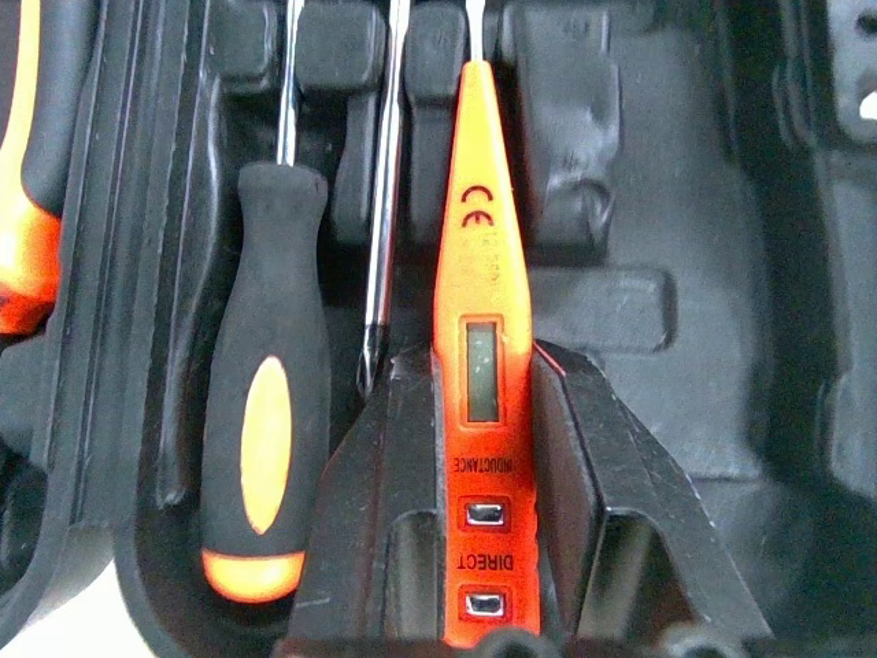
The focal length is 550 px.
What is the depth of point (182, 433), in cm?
10.0
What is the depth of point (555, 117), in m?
0.10
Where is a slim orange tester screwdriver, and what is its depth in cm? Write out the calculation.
Position in the image: (480, 233)
Opposite edges: (433, 351), (530, 348)
Span in pixels = sqrt((530 - 433)^2 + (351 - 348)^2) = 97 px
Physical span ≈ 1.6 cm
Depth = focal length * physical span / span in pixels = 550 * 1.6 / 97 = 9.1 cm
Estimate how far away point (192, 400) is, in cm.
10.3
